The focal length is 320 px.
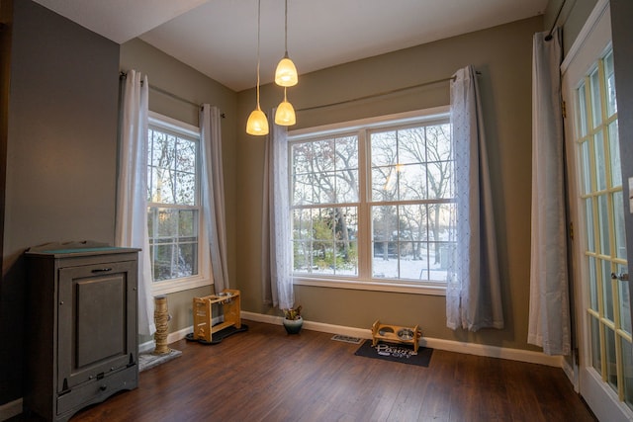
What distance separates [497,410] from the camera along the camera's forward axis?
2.03 meters

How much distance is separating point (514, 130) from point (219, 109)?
3.22 meters

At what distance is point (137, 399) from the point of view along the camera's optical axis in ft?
7.20

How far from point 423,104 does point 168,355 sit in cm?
342

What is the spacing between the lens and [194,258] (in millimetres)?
3693

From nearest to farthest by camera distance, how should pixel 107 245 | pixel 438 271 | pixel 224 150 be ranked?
pixel 107 245 → pixel 438 271 → pixel 224 150

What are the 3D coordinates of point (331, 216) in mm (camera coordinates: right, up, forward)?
(178, -69, 3674)

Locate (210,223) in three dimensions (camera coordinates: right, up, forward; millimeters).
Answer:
(-1219, -147, 3625)

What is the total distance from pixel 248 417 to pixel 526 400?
6.06 feet

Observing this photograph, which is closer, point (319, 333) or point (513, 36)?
point (513, 36)

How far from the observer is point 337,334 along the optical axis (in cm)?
347

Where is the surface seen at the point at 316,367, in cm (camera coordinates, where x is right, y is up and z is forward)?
(0, -133, 269)

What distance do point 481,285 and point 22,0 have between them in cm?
404

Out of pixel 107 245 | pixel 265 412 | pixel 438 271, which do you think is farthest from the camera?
pixel 438 271

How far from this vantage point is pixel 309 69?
372 cm

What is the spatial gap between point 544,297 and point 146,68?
4026 mm

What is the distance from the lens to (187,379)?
8.12ft

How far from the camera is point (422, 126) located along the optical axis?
3250 mm

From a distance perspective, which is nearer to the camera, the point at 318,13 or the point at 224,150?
the point at 318,13

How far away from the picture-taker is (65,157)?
2295 millimetres

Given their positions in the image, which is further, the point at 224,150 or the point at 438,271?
the point at 224,150

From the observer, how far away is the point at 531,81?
276 cm

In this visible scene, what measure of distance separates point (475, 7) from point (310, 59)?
164cm
